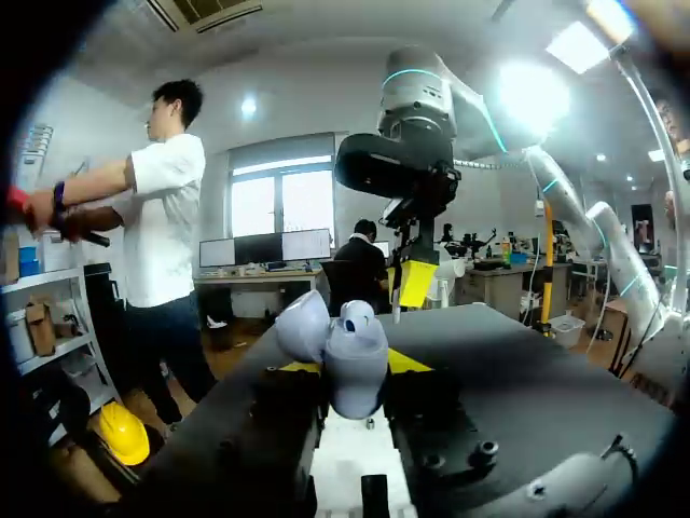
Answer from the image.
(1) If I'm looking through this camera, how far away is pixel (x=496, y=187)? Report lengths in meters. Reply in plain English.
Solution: I'd say 2.57 m.
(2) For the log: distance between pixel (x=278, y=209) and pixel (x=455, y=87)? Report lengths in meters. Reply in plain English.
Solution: It's about 3.03 m.
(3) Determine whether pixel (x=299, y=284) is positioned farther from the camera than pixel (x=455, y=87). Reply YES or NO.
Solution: YES
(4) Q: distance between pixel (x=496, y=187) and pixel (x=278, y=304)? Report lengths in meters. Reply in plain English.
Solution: Just about 3.36 m.
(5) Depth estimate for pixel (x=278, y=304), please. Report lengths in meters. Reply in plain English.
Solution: 2.80 m from the camera.
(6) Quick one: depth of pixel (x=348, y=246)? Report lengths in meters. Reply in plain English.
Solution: Depth: 1.82 m.
